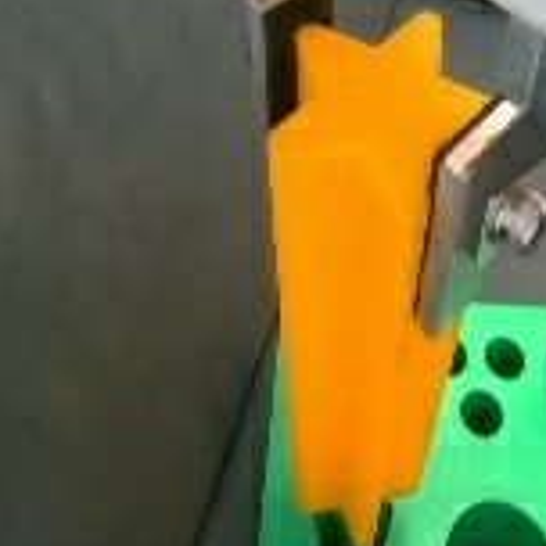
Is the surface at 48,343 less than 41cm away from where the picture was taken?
yes

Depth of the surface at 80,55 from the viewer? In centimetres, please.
around 32.7cm

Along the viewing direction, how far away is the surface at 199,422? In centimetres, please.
around 32.5cm

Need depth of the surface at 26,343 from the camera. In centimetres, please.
around 27.3cm

